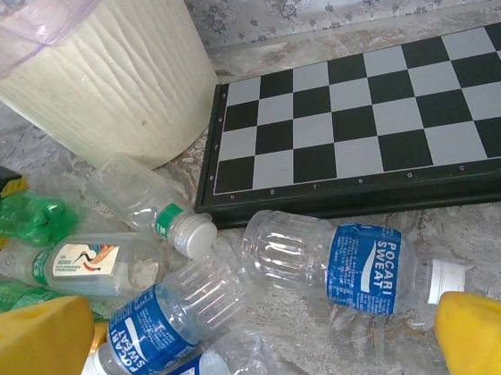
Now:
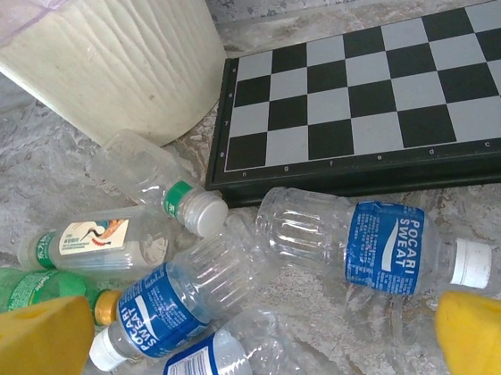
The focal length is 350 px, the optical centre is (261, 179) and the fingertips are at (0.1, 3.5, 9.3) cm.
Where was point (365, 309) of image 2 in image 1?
[349, 329]
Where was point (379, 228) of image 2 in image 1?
[358, 250]
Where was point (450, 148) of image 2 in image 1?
[427, 172]
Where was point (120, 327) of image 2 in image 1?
[109, 349]
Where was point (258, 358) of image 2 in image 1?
out of view
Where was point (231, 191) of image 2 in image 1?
[220, 213]
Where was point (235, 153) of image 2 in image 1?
[223, 176]
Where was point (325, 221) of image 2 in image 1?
[307, 244]
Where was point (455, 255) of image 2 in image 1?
[430, 276]
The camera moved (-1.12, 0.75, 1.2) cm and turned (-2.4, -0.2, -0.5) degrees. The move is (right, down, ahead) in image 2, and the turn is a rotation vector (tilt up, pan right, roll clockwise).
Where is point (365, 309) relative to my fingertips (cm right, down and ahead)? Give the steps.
Match in image 1: (349, 329)
Lens distortion: small, but the parallax is too slight for a reliable depth
Depth by eye ≈ 26.9 cm
Right of the camera ≈ 8.1 cm
Down from the camera ≈ 10.1 cm
Offset = (right, down, depth) − fingertips = (8.1, 10.1, 26.9) − (0.1, 3.5, 9.3) = (8.0, 6.6, 17.6) cm
Between the fingers? no
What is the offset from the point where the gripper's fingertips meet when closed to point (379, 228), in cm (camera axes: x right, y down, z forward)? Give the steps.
Match in image 1: (358, 250)
Lens distortion: small
Without the rotation = (358, 250) rotated by (2.4, 0.2, 0.5) degrees = (358, 236)
Shift in x = 358 − 379 = -21 px
Pixels from centre = 358 − 261 = 97 px
Depth = (focal length × move right − pixels from centre × move ahead) ÷ shift = (350 × (-1.12) − 97 × 1.2) ÷ (-21) = (-392 − 116.4) ÷ (-21) = -508.4 ÷ (-21) = 24.2 cm
Right of the camera = (x − centre x) × depth ÷ focal length = (379 − 261) × 24.2 ÷ 350 = 8.2 cm
Down from the camera = (y − centre y) × depth ÷ focal length = (228 − 179) × 24.2 ÷ 350 = 3.4 cm
Offset = (right, down, depth) − fingertips = (8.2, 3.4, 24.2) − (0.1, 3.5, 9.3) = (8.1, -0.1, 14.9) cm
Between the fingers? no
